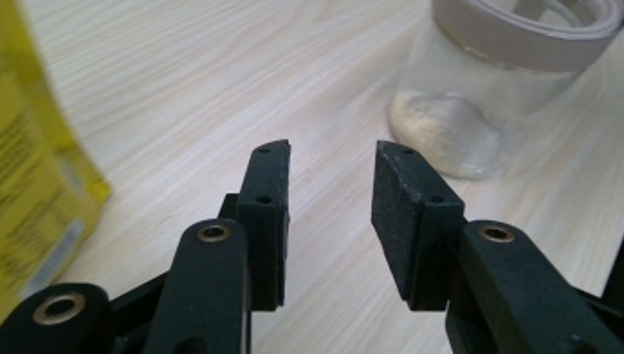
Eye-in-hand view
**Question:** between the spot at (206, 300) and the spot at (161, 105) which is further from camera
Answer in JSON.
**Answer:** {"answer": "spot at (161, 105)"}

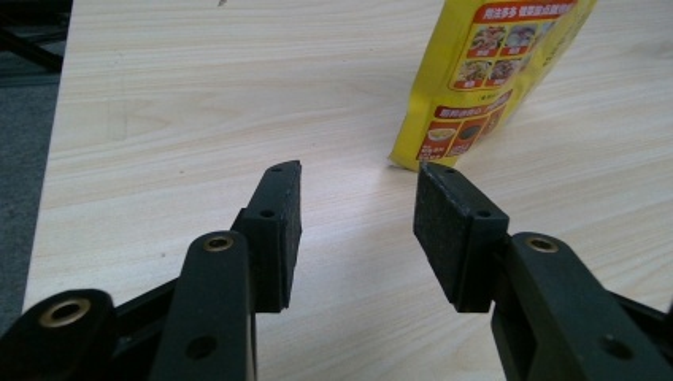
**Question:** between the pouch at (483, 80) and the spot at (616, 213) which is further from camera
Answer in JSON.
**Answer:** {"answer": "spot at (616, 213)"}

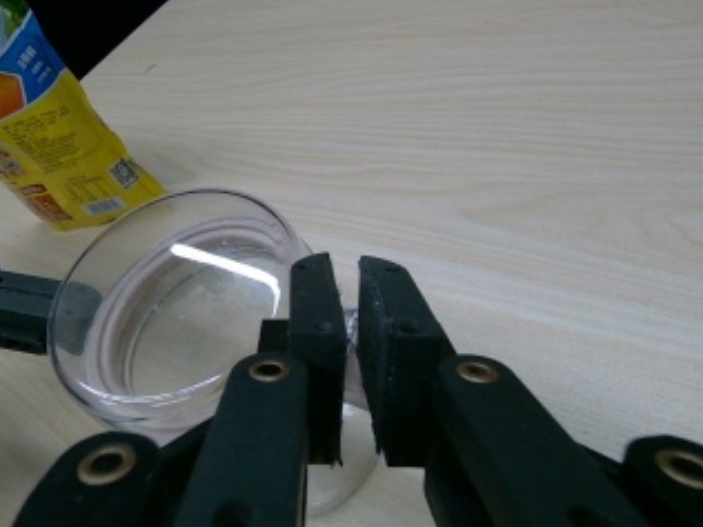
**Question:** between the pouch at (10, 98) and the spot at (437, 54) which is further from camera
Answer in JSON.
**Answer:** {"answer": "spot at (437, 54)"}

